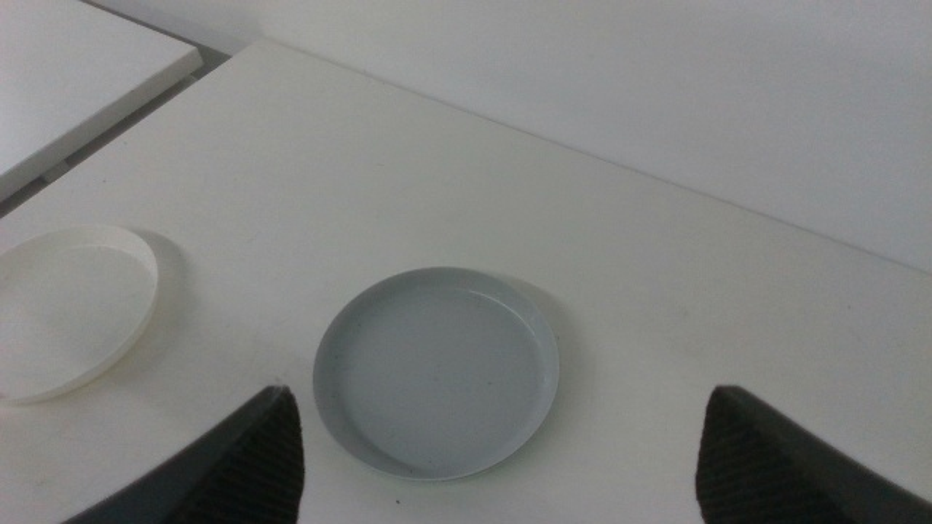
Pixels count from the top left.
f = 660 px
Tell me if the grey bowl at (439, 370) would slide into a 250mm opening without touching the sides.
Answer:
Yes
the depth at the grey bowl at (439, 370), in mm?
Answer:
Roughly 515mm.
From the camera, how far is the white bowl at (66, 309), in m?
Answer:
It's about 0.581m away.
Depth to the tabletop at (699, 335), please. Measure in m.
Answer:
That's 0.531m.
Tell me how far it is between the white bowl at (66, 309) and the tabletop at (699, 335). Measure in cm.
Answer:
It comes to 54.1cm.
